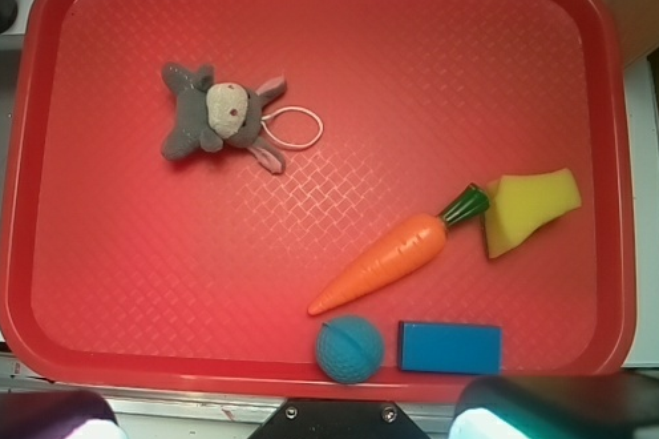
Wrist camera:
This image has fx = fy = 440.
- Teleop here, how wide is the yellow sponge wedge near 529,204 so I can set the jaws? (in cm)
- It measures about 3.7 centimetres.
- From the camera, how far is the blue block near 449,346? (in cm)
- About 26.9 centimetres from the camera.
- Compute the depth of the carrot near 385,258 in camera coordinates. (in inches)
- The carrot near 385,258 sits about 10.8 inches away.
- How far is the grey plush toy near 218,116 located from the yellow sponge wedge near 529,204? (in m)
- It's about 0.195 metres.
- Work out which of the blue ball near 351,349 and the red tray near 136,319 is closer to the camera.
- The blue ball is closer.
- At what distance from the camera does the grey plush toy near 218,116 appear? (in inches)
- The grey plush toy near 218,116 sits about 10.5 inches away.
